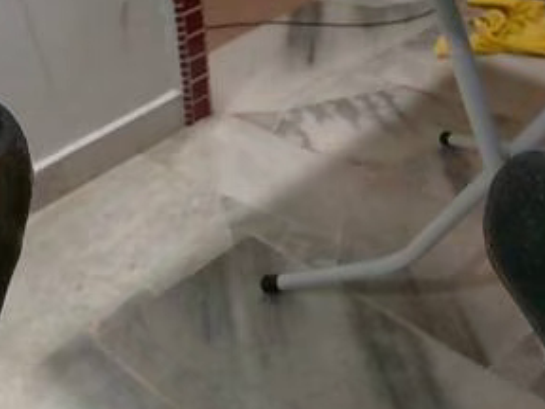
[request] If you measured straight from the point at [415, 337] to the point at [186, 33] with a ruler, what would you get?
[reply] approx. 2.2 feet
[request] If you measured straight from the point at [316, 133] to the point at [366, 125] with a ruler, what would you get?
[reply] approx. 0.3 feet
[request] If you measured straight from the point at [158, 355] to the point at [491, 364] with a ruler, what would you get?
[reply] approx. 1.5 feet
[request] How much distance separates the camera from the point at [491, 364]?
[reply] approx. 3.6 feet
